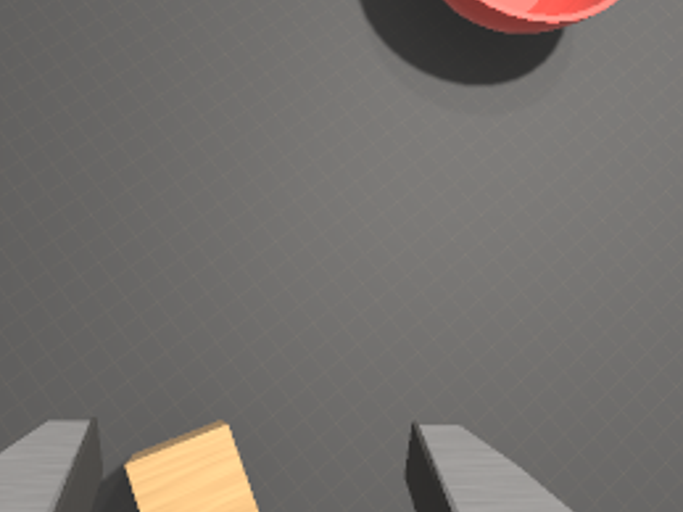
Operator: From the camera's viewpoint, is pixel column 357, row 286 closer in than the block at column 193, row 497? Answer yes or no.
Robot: no
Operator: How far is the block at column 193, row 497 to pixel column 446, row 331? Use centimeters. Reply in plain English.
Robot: Between the block at column 193, row 497 and pixel column 446, row 331, the distance is 12.4 cm.
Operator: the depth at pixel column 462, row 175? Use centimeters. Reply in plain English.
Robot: The depth of pixel column 462, row 175 is 27.0 cm.
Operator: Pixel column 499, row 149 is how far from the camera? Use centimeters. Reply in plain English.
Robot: The estimated depth of pixel column 499, row 149 from the camera is 27.8 cm.
